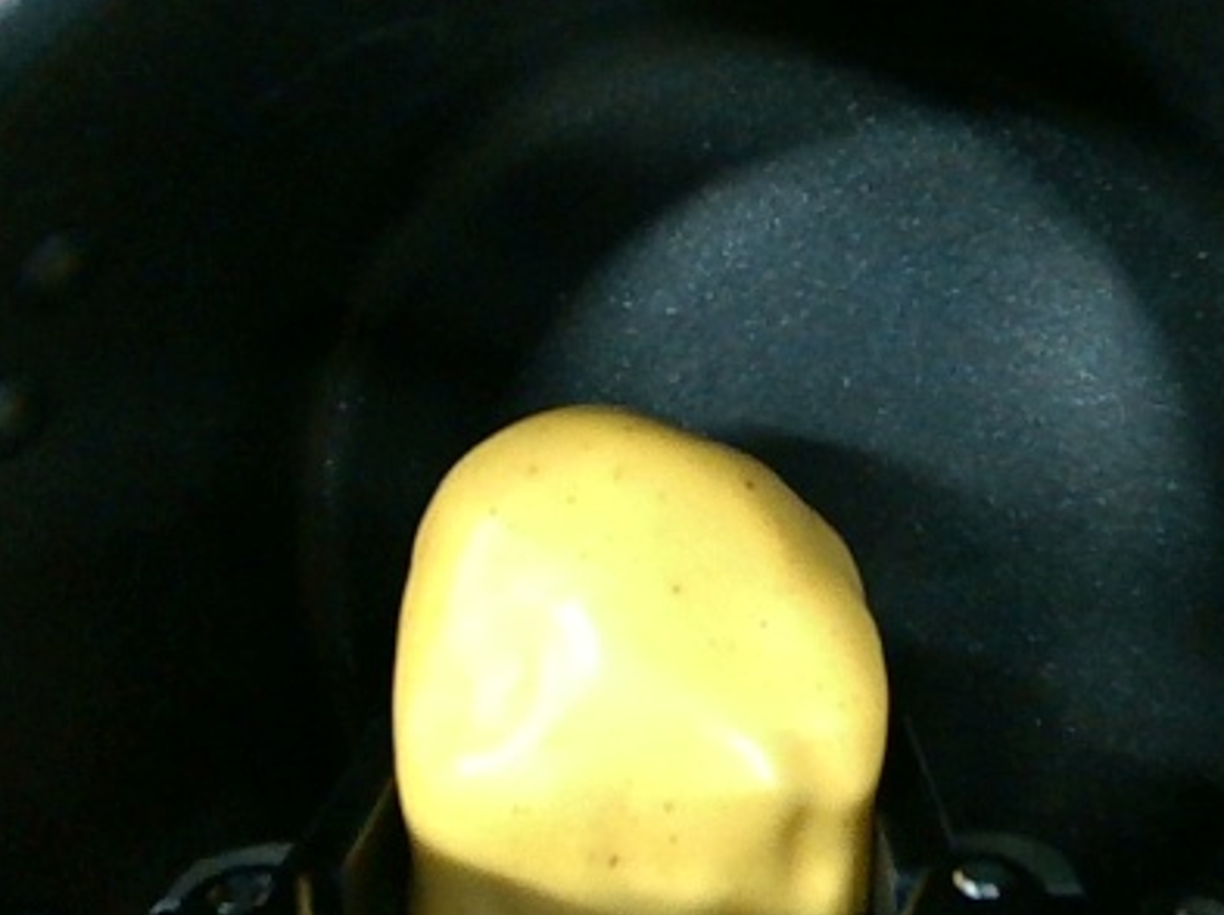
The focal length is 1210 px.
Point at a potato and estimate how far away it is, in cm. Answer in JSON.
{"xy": [640, 673], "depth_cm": 12.3}
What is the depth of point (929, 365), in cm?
16.5
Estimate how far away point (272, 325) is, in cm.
16.1
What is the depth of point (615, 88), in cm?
16.6
